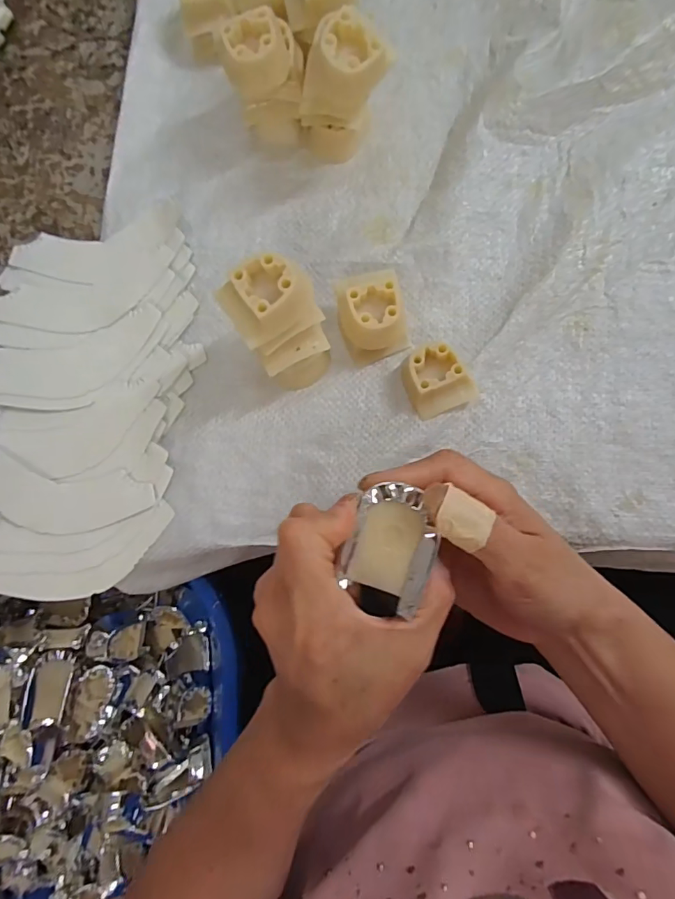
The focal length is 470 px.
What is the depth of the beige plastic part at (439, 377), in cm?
28.9
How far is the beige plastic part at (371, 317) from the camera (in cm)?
29.1
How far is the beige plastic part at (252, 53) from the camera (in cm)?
28.0
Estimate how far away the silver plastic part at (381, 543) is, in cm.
20.9
